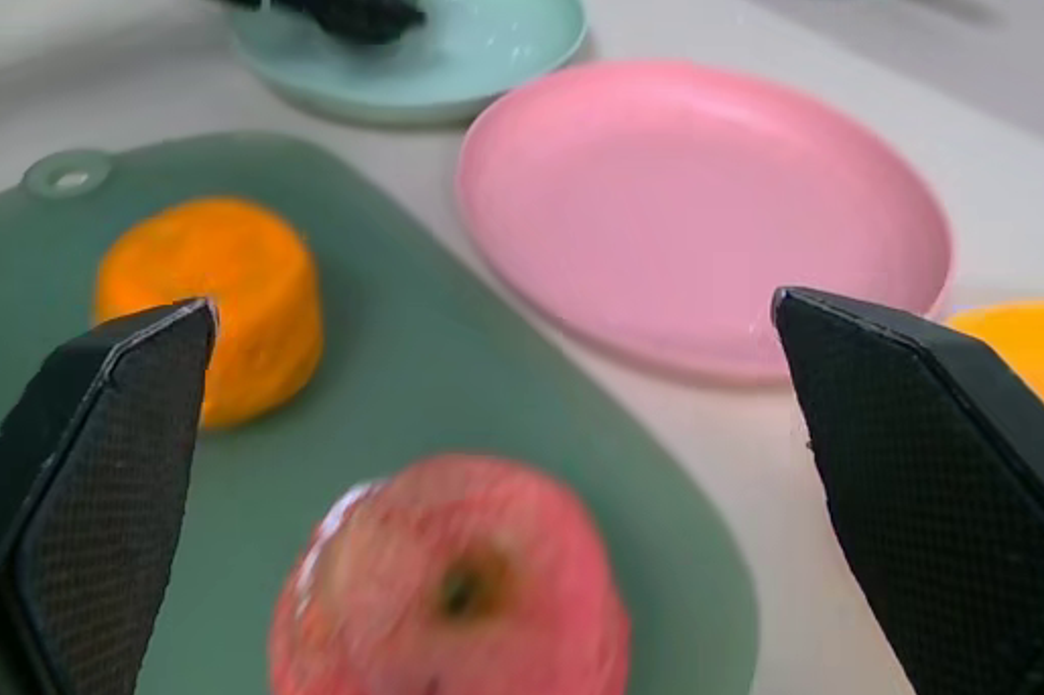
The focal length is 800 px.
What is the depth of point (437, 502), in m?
0.168
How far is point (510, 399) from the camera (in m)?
0.273
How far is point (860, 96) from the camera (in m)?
0.420
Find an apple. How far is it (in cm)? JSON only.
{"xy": [453, 626], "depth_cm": 15.1}
